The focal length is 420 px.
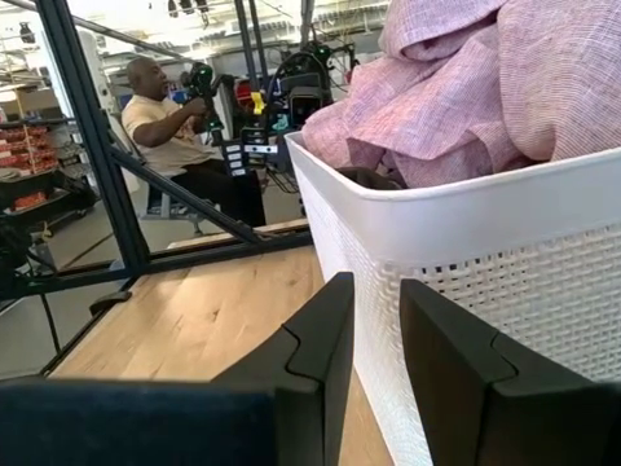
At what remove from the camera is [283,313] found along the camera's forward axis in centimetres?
54.2

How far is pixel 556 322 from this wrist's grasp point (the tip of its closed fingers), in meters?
0.08

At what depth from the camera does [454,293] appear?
0.431 feet

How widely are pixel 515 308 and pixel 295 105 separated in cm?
49.6

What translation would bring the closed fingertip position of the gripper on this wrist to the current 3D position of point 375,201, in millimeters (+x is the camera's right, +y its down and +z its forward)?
(2, -28, 13)

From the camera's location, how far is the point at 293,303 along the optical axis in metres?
0.56

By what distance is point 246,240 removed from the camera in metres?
0.81

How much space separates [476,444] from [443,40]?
22.0 centimetres

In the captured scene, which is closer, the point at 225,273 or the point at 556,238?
the point at 556,238

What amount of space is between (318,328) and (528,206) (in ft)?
0.27

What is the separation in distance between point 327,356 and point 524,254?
91 mm

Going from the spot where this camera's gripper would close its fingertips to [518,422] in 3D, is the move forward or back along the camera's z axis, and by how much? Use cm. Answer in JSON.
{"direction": "back", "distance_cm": 5.7}

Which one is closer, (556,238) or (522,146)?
(556,238)

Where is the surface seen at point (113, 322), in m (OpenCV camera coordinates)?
(-0.282, 0.129, 0.618)

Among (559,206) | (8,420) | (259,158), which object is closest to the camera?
(8,420)

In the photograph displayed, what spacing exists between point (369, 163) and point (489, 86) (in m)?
0.08

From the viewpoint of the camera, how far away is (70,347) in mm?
571

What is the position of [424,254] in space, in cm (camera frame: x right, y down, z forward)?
(3.5, 0.6, 12.5)

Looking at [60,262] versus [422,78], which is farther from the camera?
[60,262]

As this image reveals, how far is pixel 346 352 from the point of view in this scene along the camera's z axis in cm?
8.3

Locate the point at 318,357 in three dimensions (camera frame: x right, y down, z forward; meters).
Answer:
(0.001, 0.020, 0.066)

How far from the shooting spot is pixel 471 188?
11.8cm

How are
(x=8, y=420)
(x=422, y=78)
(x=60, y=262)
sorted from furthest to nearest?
(x=60, y=262) > (x=422, y=78) > (x=8, y=420)

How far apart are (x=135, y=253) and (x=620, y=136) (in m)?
0.78

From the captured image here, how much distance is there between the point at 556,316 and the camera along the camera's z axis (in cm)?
14.0

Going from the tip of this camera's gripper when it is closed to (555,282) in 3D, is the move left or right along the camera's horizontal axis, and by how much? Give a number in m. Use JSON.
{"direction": "right", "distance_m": 0.065}

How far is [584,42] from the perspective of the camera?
0.15 metres
